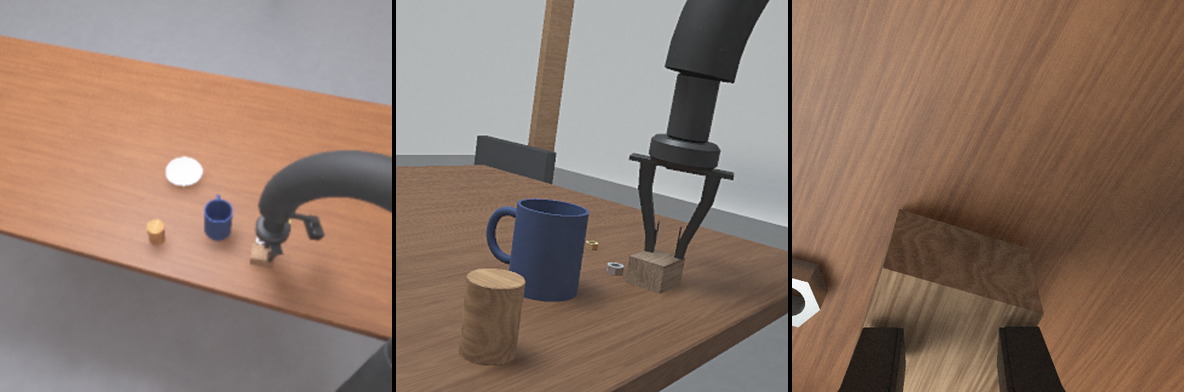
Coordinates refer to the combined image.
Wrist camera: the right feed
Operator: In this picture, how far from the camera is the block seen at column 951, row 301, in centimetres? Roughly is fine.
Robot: Roughly 12 centimetres.
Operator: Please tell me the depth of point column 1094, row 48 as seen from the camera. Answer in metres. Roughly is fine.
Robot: The camera is 0.12 metres from point column 1094, row 48.
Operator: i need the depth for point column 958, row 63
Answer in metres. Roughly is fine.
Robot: The camera is 0.12 metres from point column 958, row 63.
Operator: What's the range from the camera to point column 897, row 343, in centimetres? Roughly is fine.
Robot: It's about 11 centimetres away.
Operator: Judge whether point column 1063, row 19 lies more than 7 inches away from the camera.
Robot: No
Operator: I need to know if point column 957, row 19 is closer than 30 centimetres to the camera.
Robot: Yes
